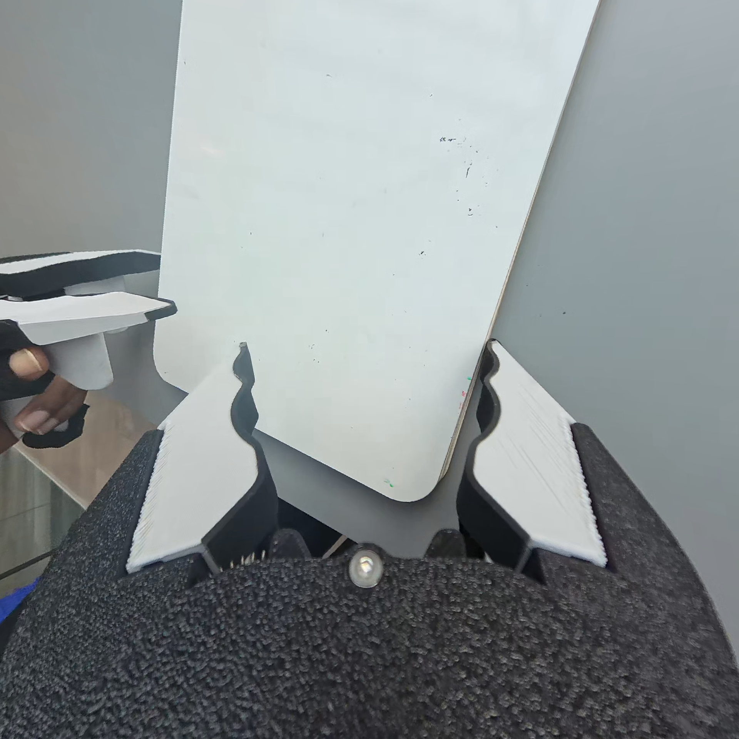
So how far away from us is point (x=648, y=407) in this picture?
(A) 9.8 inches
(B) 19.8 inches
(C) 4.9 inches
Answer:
C
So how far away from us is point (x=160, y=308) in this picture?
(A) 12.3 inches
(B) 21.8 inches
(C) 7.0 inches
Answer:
C
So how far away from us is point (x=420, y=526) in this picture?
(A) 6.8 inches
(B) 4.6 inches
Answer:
A
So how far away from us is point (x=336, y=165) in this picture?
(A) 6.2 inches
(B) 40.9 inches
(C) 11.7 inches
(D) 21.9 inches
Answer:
A
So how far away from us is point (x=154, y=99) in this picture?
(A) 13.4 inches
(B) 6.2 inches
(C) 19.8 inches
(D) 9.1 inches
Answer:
D
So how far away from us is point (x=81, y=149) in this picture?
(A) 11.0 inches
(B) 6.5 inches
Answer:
A
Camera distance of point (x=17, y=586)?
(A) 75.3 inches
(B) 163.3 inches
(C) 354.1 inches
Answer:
A
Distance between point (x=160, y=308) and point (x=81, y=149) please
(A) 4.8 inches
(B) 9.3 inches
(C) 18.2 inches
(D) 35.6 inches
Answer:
B
